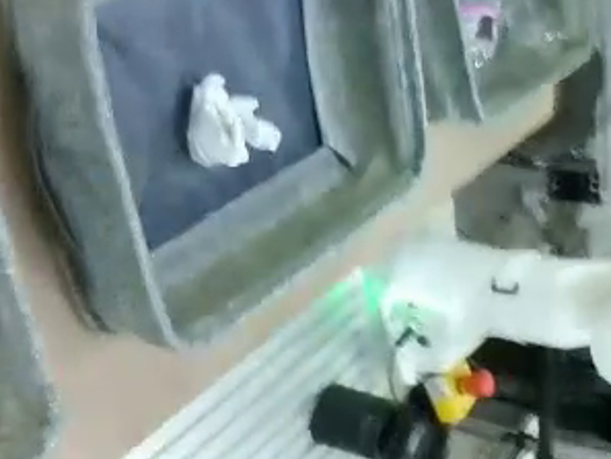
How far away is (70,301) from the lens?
42.5cm

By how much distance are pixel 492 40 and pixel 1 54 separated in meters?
0.563

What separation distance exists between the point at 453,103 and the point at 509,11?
250 millimetres

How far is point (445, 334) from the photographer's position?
94.1 centimetres

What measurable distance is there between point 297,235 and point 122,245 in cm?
18.4

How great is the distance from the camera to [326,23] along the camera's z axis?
55.5 cm

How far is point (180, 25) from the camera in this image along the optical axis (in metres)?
0.457

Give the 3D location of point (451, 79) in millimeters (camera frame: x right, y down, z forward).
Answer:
(123, -130, 623)

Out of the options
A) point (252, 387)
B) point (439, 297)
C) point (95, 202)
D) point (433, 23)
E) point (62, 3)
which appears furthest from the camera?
point (439, 297)

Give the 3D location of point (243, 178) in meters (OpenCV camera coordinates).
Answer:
(-0.043, -0.036, 0.521)

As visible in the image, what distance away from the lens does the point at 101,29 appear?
0.408m

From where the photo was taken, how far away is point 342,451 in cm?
89.0

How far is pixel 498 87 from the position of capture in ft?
2.375

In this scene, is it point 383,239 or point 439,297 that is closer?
point 383,239

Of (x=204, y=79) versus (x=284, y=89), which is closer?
(x=204, y=79)

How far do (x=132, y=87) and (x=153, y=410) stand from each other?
8.35 inches

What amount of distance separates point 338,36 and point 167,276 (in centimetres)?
22.8

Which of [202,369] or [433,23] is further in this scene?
[433,23]

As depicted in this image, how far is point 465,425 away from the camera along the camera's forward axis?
118.4 cm

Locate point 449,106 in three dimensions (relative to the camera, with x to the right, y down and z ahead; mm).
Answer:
(124, -109, 640)

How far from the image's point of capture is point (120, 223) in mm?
355

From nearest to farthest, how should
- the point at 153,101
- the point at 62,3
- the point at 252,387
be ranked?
the point at 62,3
the point at 153,101
the point at 252,387

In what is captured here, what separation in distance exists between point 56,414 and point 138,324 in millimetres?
79
